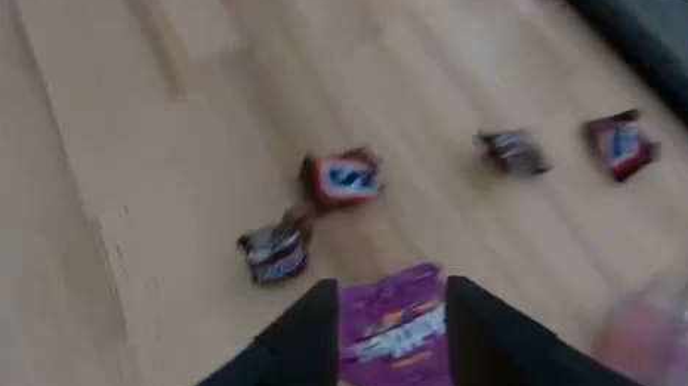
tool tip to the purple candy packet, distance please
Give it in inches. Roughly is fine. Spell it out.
Six inches.
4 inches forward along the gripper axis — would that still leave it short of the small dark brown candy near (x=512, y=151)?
Yes.
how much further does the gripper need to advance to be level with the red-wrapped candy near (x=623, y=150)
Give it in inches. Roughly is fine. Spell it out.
Eight inches.
